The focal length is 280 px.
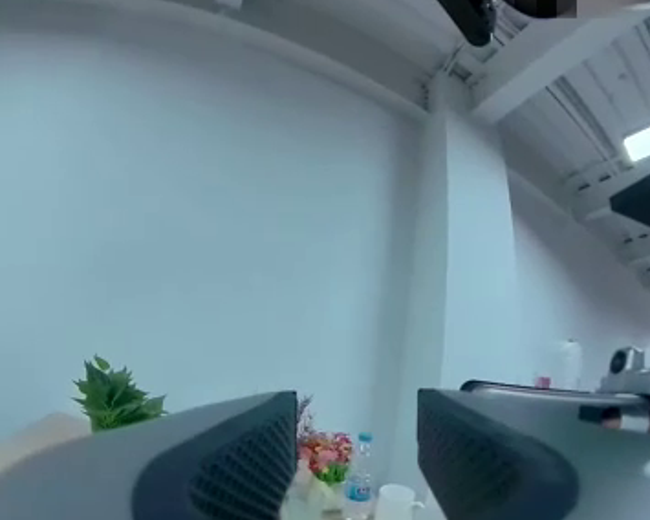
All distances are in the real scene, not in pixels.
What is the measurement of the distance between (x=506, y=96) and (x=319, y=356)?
5.679 feet

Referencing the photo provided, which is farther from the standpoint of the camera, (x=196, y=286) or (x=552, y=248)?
(x=552, y=248)

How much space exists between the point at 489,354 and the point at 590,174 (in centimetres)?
230.3

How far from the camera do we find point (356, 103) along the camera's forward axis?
1403 mm

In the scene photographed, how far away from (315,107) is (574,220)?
101.47 inches

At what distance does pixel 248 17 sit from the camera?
1.146 m

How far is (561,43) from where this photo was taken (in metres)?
0.866

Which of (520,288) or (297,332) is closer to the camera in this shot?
(297,332)

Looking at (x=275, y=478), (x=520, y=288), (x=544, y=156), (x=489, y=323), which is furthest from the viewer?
(x=544, y=156)

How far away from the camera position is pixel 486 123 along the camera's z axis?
148.7cm

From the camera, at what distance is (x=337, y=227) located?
3.973ft

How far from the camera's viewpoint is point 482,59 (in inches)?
52.63

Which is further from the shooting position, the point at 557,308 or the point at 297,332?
the point at 557,308

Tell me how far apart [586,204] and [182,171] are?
3.283 m

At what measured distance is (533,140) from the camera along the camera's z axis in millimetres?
1780

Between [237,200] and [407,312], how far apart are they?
897mm

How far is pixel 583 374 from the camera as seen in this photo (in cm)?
177.3

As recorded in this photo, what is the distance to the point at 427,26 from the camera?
4.124 ft

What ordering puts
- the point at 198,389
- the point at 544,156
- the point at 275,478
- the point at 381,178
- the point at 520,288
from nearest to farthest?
the point at 275,478 → the point at 198,389 → the point at 381,178 → the point at 520,288 → the point at 544,156

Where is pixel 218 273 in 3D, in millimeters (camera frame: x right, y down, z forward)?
(-394, 50, 1006)

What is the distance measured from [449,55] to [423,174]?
85.0cm

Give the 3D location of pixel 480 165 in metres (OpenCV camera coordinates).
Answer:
(0.851, -0.532, 1.342)

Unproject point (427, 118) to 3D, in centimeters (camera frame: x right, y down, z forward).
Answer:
(60.3, -86.7, 149.2)
